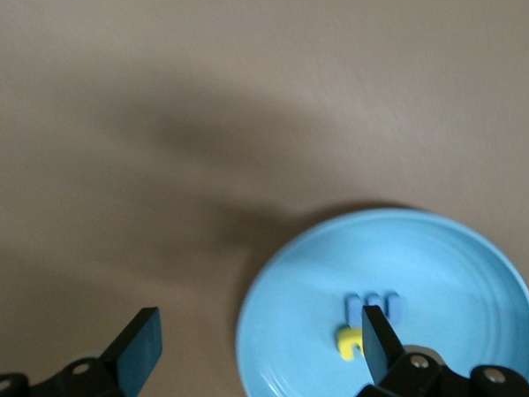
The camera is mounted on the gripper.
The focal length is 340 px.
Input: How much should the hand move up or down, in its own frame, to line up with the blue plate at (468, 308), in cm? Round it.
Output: 3 centimeters down
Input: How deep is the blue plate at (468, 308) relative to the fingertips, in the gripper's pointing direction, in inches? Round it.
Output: 3 inches
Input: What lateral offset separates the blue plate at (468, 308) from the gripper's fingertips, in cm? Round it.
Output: 14 centimeters to the right
